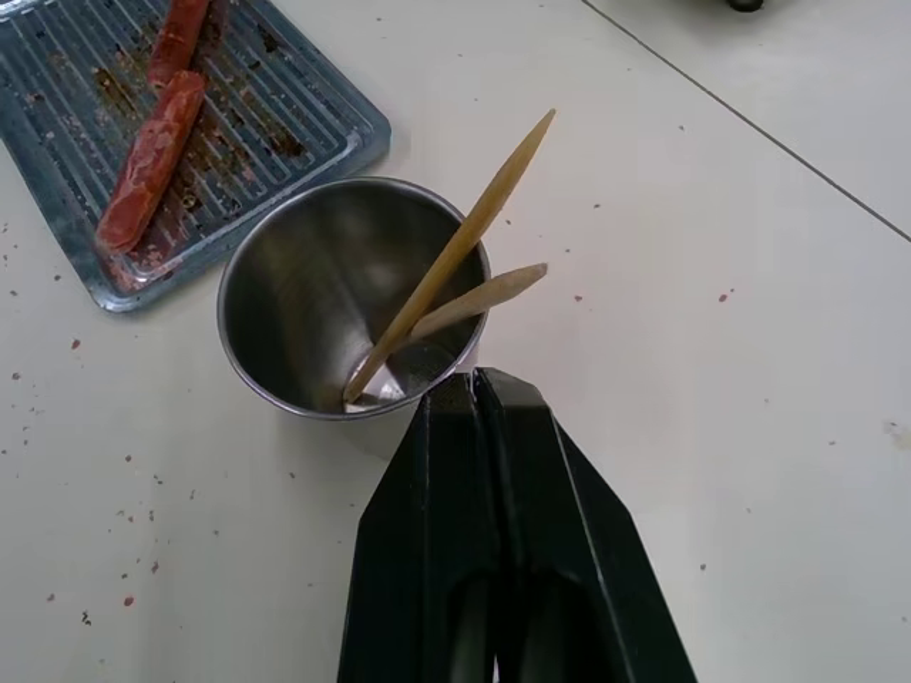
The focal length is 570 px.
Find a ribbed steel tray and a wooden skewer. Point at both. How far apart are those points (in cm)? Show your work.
Ribbed steel tray: at (282, 124), depth ≈ 27.9 cm
Wooden skewer: at (507, 285), depth ≈ 15.1 cm
Gap in the image plane ≈ 13.5 cm
Depth gap = 27.9 - 15.1 = 12.8 cm
Distance = √(gap in the image plane² + depth gap²) = √(13.5² + 12.8²) = 18.6 cm
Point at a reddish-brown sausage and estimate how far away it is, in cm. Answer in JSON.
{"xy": [153, 157], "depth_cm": 25.8}
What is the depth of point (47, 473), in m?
0.220
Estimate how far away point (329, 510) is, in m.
0.205
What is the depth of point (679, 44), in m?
0.296
